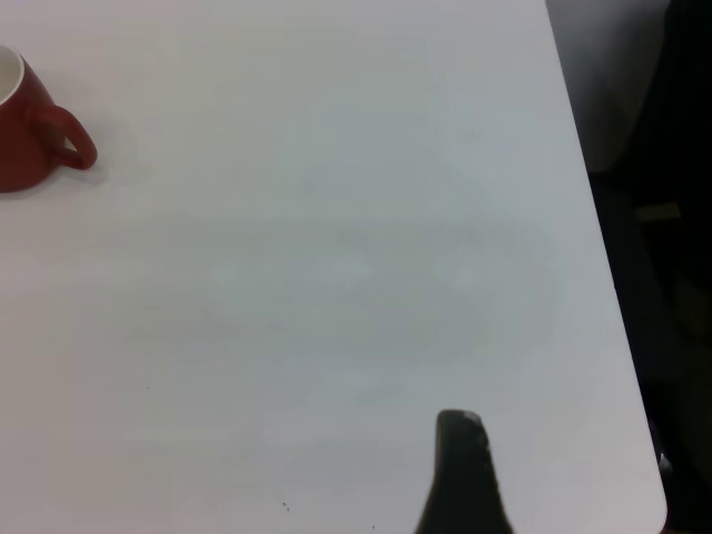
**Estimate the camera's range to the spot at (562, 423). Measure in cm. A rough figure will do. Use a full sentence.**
The spot at (562, 423) has a depth from the camera of 46 centimeters.

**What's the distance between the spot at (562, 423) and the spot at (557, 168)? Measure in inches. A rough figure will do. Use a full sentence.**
The actual distance between the spot at (562, 423) and the spot at (557, 168) is close to 9 inches.

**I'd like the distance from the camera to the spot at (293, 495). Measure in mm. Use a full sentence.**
From where the picture was taken, the spot at (293, 495) is about 435 millimeters away.

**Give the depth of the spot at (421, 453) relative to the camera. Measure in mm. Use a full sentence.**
The spot at (421, 453) sits 450 millimeters from the camera.

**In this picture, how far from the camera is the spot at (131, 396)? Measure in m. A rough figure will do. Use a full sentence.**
In camera coordinates, the spot at (131, 396) has a depth of 0.46 meters.

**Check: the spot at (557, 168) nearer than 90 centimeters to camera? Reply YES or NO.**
YES

